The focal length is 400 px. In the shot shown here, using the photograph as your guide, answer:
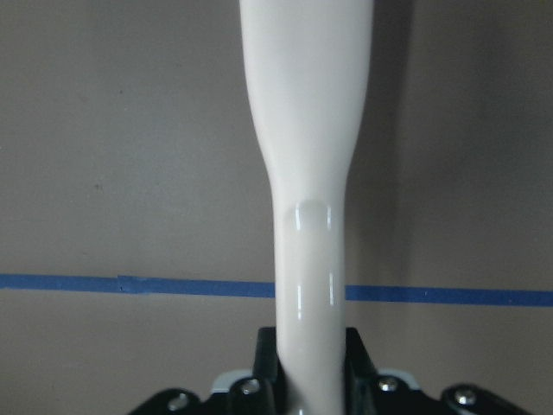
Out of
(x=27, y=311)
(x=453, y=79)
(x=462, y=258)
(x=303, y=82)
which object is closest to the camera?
(x=303, y=82)

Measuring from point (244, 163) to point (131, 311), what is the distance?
112mm

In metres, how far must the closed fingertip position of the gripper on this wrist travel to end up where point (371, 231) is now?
0.08

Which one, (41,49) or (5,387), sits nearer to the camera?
(41,49)

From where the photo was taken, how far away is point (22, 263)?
8.93 inches

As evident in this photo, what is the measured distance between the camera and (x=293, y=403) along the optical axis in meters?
0.13

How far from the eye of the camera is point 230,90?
192mm

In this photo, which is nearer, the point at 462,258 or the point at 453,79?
the point at 453,79

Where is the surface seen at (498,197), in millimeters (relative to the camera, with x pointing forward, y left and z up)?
(203, -111, 4)

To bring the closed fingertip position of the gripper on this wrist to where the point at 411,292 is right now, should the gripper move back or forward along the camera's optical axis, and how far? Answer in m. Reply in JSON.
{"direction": "forward", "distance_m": 0.063}

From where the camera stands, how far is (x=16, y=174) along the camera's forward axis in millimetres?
210

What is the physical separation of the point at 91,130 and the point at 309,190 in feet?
0.44

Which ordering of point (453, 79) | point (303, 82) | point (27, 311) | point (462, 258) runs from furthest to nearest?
point (27, 311) > point (462, 258) > point (453, 79) > point (303, 82)

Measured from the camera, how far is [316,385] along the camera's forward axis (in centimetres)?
12.5

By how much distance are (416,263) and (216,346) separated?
126 mm

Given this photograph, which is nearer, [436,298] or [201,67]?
[201,67]

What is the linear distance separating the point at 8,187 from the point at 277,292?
0.17 metres

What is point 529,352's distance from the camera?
9.14 inches

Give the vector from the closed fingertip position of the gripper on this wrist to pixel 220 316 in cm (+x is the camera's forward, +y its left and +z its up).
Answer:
(7.3, 4.6, -0.5)

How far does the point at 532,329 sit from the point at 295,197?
0.19 m

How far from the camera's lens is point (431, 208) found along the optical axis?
0.21 meters

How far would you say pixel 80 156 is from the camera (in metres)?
0.20

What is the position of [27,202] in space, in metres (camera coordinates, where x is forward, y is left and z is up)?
(0.215, 0.137, 0.001)

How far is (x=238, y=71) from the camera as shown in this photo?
189 mm

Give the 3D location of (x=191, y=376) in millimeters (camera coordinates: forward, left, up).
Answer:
(247, 56, -106)

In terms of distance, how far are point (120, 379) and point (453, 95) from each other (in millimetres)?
251

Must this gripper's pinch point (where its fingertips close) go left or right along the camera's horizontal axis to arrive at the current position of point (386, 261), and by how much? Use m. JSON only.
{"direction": "right", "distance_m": 0.046}
